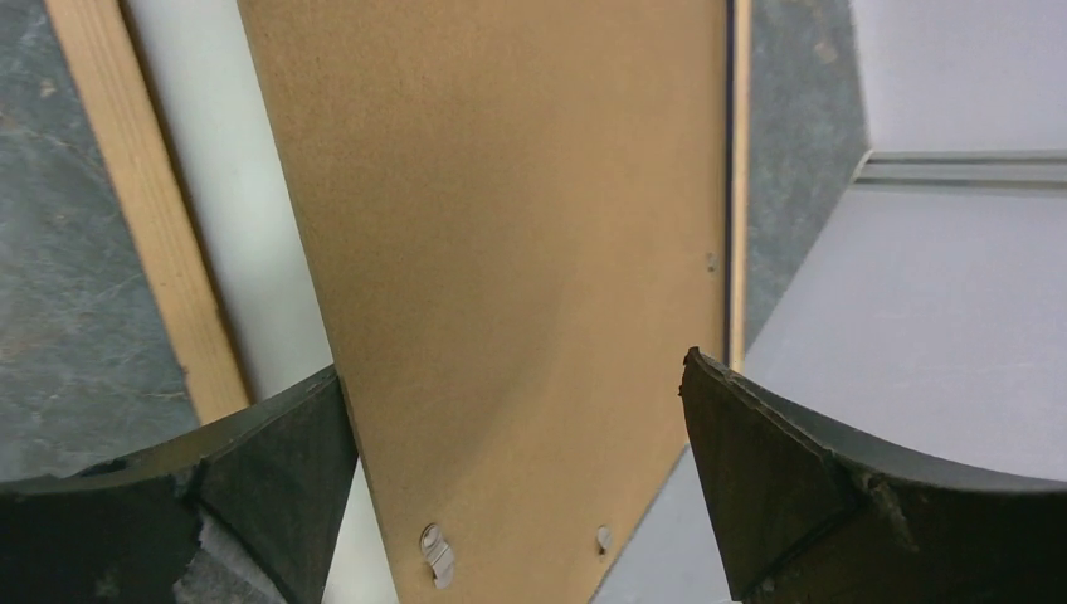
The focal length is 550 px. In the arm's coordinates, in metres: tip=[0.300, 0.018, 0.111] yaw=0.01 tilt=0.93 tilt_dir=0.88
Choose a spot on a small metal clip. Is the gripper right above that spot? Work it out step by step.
Small metal clip: pixel (438, 554)
Where the gripper would land: (469, 343)
Offset right in the picture ≈ -0.019 m
Offset up in the picture ≈ -0.062 m
Picture right, in the arm's axes = (cos(yaw), sin(yaw)) = (cos(0.01), sin(0.01)) = (1.000, 0.010)
Picture up, in the arm's axes = (-sin(yaw), cos(yaw)) = (-0.010, 1.000)
Move = offset right × picture right + offset up × picture up = -0.019 × (1.000, 0.010) + (-0.062) × (-0.010, 1.000) = (-0.018, -0.062) m
Goal = tip + move = (0.300, 0.018) + (-0.018, -0.062) = (0.282, -0.044) m
Length of the move = √((-0.018)² + (-0.062)²) = 0.065 m
Lined up (within 0.02 m)? 0.065 ≥ 0.02, so no
